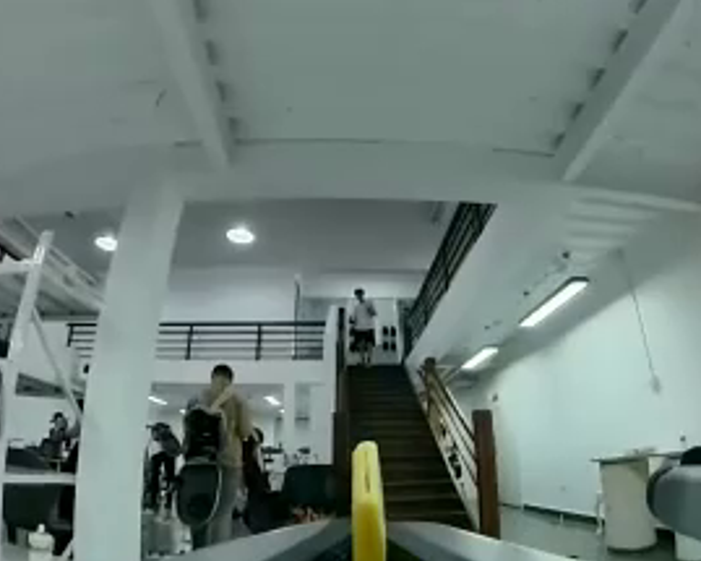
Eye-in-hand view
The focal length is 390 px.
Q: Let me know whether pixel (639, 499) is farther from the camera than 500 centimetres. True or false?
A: false
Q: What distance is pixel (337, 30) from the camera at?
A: 164.8 centimetres
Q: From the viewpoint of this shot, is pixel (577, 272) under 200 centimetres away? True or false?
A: false
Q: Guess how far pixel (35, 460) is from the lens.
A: 158.9 centimetres
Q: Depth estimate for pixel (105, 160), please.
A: 223.8 centimetres
